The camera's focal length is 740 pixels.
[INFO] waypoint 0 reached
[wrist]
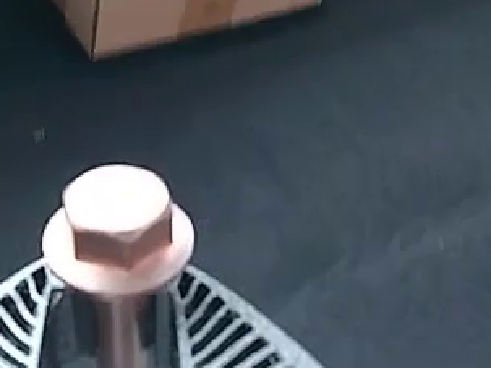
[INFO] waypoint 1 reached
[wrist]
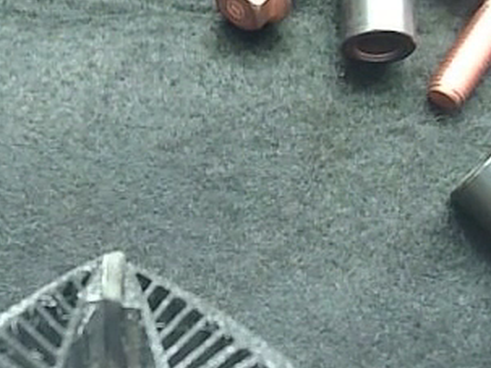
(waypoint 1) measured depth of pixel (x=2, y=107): 0.16 metres
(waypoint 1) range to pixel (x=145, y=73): 0.17 metres
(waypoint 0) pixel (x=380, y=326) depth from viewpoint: 0.37 metres
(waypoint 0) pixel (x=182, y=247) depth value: 0.12 metres
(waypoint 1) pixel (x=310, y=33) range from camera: 0.18 metres
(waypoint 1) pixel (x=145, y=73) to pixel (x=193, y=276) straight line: 0.05 metres
